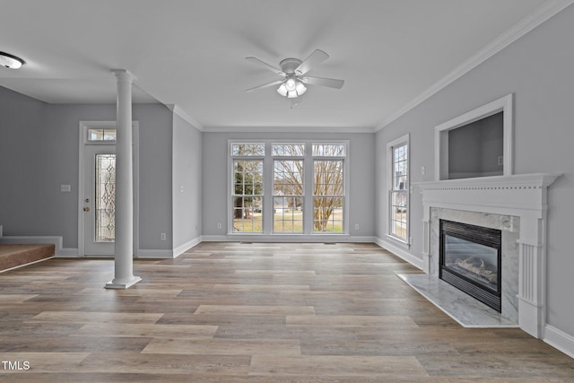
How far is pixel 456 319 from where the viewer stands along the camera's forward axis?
9.09ft

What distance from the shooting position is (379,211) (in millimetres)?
6707

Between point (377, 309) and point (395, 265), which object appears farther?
point (395, 265)

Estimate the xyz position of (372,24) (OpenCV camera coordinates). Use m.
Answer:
(0.75, -1.45, 2.65)

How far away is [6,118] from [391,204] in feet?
23.7

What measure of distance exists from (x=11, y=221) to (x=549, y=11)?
777cm

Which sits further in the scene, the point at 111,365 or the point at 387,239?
the point at 387,239

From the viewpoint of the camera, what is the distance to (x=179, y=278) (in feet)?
13.4

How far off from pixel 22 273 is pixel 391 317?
16.3 feet

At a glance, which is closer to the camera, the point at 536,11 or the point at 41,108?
the point at 536,11

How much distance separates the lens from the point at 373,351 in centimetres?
225

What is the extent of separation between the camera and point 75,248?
542 cm

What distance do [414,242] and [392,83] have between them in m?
2.49

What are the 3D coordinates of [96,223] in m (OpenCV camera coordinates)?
(-3.39, 0.57, 5.43)

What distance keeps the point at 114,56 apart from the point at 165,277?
2.77m

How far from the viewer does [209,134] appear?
278 inches

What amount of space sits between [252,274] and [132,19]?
10.6 ft

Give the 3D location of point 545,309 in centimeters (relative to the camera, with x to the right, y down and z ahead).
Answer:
(203, 92, 240)

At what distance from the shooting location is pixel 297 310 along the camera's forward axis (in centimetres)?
300

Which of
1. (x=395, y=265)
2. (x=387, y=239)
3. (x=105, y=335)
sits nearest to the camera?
(x=105, y=335)

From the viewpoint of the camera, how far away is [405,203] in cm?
539

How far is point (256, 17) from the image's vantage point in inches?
99.7

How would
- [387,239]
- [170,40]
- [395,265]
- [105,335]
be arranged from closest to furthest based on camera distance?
1. [105,335]
2. [170,40]
3. [395,265]
4. [387,239]
